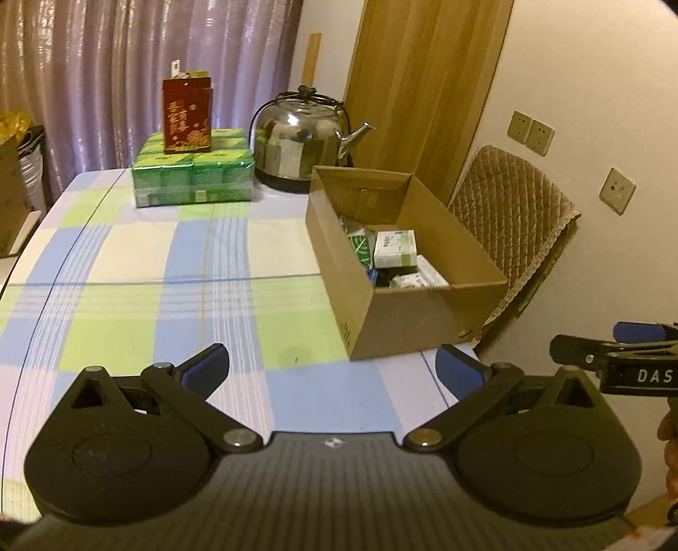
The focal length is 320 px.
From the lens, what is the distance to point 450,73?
79.4cm

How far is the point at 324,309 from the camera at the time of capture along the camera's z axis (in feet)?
1.57

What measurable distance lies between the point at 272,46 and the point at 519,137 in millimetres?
1193

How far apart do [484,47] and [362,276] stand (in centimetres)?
93.9

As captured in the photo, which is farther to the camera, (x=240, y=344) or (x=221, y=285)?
(x=221, y=285)

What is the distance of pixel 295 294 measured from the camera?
19.28 inches

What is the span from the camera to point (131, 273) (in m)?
0.45

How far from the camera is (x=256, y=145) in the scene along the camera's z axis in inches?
27.88

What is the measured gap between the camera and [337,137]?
27.90 inches

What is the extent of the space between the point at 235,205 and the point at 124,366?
0.42 metres

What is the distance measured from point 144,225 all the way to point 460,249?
0.59 meters

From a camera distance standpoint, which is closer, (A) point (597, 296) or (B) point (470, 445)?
(B) point (470, 445)

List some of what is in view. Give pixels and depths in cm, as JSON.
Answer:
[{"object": "green wrapped pack", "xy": [192, 169], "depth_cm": 57.7}, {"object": "red tin", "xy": [186, 114], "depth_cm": 54.4}, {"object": "open cardboard box", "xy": [407, 326], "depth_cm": 38.6}, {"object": "padded chair", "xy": [512, 228], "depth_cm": 80.0}, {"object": "white-green carton", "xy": [395, 247], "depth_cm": 54.0}, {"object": "steel kettle", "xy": [303, 135], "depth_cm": 68.2}]

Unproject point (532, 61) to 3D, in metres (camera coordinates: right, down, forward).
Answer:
(0.609, -0.638, 0.666)

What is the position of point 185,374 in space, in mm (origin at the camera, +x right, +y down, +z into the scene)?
(-50, 35, 95)

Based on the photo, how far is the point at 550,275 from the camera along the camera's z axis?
0.75 meters

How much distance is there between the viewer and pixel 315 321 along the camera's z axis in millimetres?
455
